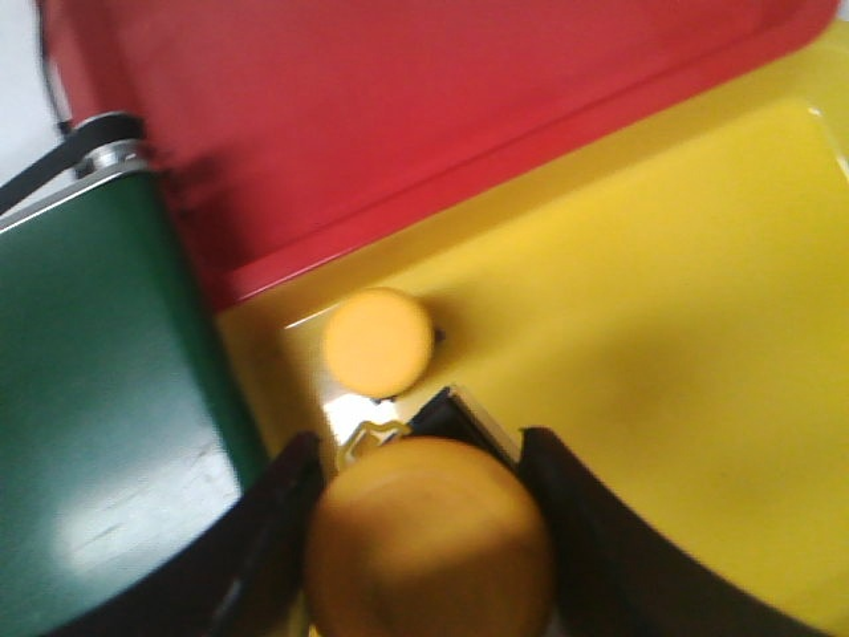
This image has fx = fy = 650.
**Is the red tray at (316, 126) down or up from the yellow cap at (378, 335), going by the image?**
up

**Would a finger opening of 2.6 inches be wide enough for the yellow cap at (378, 335)? Write 1 for yes and 0 for no.**
1

**On the image's horizontal axis, does the yellow cap at (378, 335) fall left or right of the yellow tray at (641, 297)?**
left

**On the image's horizontal axis, does the red tray at (316, 126) fall left or right of the yellow tray at (641, 297)?**
left

**Tell me whether the yellow tray at (641, 297) needs to go down or up in the image to reach the red tray at (316, 126).**
up

